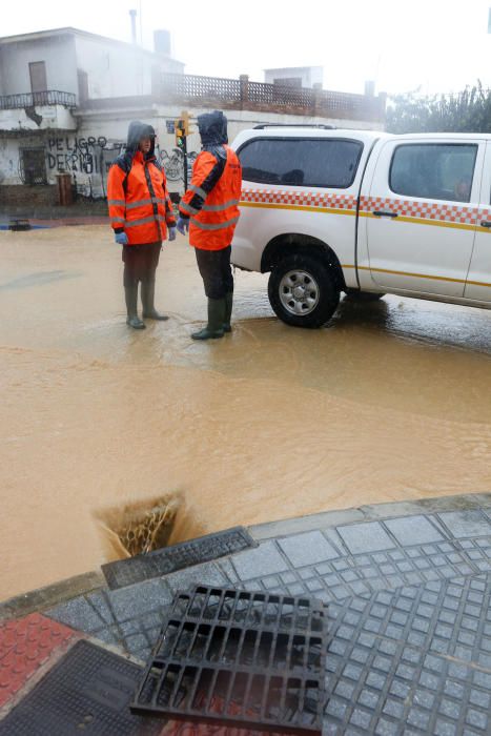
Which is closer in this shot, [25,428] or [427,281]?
[25,428]

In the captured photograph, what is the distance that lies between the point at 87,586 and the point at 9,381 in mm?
2952

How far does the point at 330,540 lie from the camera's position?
2.98 meters

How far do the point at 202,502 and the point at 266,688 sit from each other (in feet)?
4.57

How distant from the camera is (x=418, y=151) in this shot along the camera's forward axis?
5.57 meters

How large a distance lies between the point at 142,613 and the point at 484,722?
4.39ft

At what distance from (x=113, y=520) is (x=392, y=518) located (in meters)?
1.50

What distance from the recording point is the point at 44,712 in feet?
6.98

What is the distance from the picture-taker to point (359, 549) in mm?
2918

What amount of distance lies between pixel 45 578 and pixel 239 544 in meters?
0.92

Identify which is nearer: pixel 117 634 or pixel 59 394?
pixel 117 634

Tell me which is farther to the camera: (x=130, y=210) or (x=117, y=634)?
(x=130, y=210)

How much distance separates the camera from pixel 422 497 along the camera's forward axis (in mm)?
3484

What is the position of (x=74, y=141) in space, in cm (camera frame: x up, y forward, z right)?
(915, 2466, -692)

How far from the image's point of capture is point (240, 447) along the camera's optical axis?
4066 mm

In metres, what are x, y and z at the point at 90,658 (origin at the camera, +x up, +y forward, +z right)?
(-1.11, 2.33, -0.59)

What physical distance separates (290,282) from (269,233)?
535mm

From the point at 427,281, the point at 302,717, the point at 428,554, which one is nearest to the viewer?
the point at 302,717

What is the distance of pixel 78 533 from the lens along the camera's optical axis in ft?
10.5

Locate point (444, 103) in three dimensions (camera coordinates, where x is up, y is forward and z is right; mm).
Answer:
(11476, 26484, 8624)

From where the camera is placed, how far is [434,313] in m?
7.24

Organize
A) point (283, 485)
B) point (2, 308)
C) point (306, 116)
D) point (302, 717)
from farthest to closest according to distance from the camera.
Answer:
point (306, 116), point (2, 308), point (283, 485), point (302, 717)

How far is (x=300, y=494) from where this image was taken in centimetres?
350
